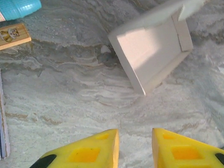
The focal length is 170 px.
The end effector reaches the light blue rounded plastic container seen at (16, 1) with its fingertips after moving 184 millimeters left, 64 millimeters up and 208 millimeters forward.
